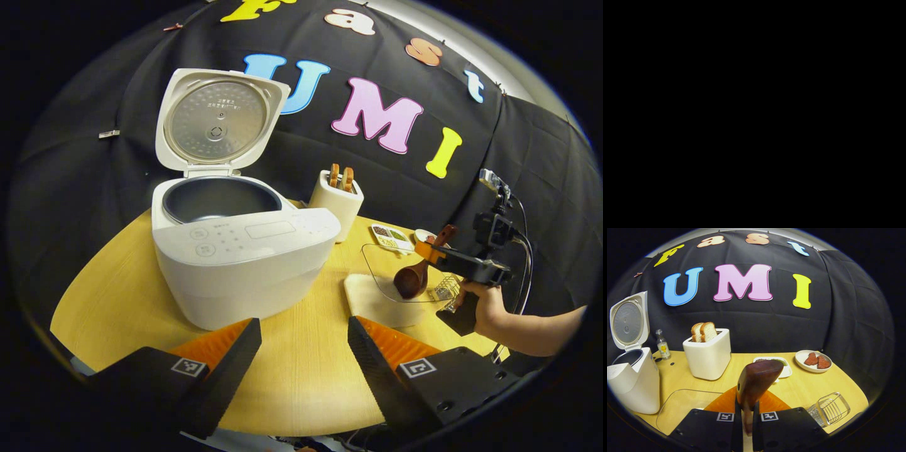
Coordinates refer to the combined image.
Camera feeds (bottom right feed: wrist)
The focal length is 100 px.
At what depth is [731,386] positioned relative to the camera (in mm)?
293

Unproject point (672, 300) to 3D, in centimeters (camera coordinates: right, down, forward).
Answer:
(-53.3, -30.4, 42.0)

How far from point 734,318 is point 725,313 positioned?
0.211ft

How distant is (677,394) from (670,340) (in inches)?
20.25

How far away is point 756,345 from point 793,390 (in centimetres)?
41.8

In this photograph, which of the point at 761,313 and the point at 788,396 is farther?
the point at 761,313

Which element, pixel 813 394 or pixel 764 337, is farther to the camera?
pixel 764 337

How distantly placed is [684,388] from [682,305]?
0.540 meters

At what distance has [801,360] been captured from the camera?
466mm

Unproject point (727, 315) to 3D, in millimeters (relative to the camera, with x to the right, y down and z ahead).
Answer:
(-167, -164, 545)

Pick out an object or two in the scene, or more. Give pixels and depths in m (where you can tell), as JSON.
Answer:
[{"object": "divided dish", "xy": [784, 367]}, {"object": "clear ribbed holder", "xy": [831, 408]}, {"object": "small bottle", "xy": [663, 346], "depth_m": 0.344}, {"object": "cooker", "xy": [635, 380]}, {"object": "plate", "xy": [802, 357], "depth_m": 0.489}, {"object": "white toaster", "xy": [708, 355], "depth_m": 0.271}]

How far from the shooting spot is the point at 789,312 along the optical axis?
1.993 feet

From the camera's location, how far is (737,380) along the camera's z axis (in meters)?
0.322

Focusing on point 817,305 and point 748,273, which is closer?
point 748,273

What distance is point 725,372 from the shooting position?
369 mm

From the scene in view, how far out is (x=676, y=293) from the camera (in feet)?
1.345

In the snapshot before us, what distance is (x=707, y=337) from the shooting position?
0.973 feet

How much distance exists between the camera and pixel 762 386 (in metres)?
0.065
